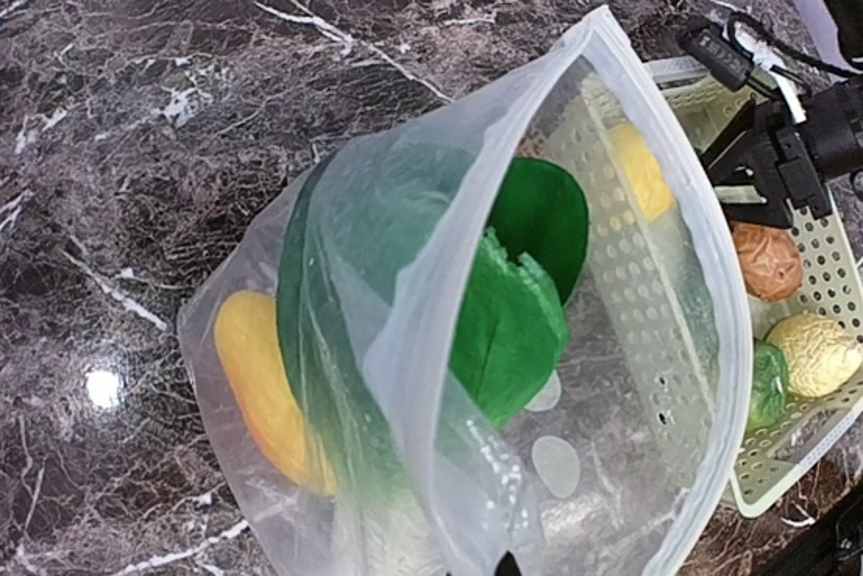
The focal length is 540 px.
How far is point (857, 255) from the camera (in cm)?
49.3
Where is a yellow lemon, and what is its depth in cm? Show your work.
Pixel: (653, 194)
Opposite edges: (621, 125), (662, 213)
Apparent size = √((662 - 621)² + (213 - 125)²) = 97 px
Real size ≈ 5.6 cm
Depth = focal length × real size / apparent size = 540 × 5.6 / 97 = 31.2 cm
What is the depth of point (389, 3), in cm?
35.4
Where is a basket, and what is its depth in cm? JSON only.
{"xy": [782, 451], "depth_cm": 32.8}
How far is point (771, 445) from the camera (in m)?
0.342
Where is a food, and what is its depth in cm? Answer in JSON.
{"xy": [823, 356], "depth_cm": 34.5}
